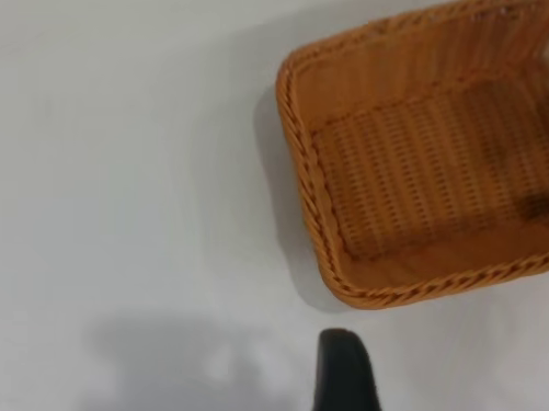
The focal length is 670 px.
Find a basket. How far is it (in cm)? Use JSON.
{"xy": [426, 173], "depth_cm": 56.2}
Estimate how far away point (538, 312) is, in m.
0.573
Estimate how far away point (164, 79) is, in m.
0.581
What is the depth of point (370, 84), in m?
0.541
